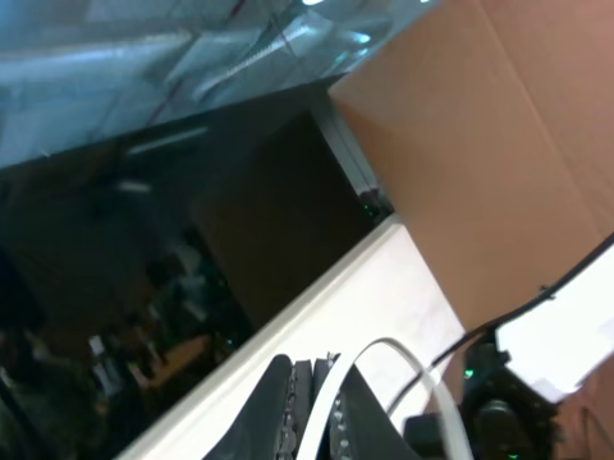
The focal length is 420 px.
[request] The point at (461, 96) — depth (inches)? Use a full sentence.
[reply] The range from the camera to the point at (461, 96) is 35.5 inches.
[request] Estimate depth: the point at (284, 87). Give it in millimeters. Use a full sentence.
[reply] The point at (284, 87) has a depth from the camera of 2052 millimeters.
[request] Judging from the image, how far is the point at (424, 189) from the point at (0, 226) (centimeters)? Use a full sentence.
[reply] The real-world distance between the point at (424, 189) and the point at (0, 226) is approximately 123.5 centimeters.
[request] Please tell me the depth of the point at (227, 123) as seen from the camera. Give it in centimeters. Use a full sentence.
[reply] Seen from the camera, the point at (227, 123) lies at a depth of 188.3 centimeters.
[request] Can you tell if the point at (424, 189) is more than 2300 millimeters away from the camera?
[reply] no
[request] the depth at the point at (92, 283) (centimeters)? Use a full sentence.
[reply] Along the camera's viewing axis, the point at (92, 283) is 133.0 centimeters out.
